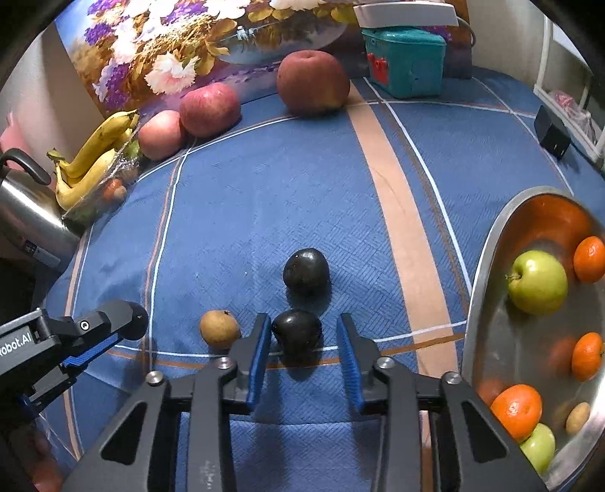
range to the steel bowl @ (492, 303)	103 millimeters.
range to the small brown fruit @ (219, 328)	123 millimeters.
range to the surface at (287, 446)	105 millimeters.
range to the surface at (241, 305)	148 millimeters.
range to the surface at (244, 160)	204 millimeters.
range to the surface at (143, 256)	193 millimeters.
